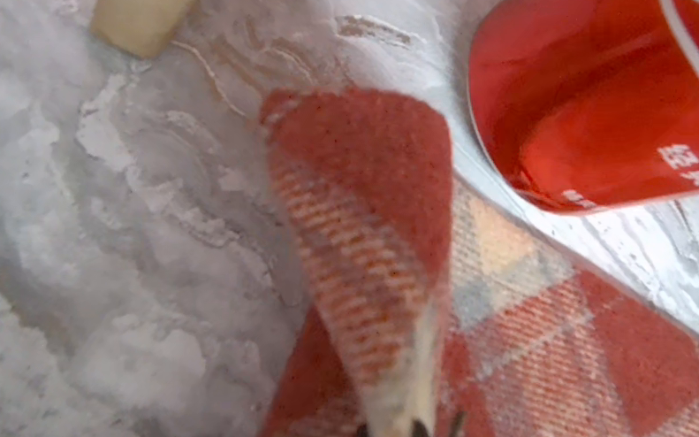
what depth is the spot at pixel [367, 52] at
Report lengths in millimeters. Somewhere near 158 millimeters.
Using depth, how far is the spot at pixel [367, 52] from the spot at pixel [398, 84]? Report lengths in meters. About 0.012 meters apart.
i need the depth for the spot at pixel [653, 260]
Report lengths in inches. The camera is 8.0 inches from the spot at pixel [653, 260].
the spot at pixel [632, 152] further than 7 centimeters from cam yes
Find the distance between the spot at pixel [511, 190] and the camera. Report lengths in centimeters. Somewhere near 17.6 centimeters.
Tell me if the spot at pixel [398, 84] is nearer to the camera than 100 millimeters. no
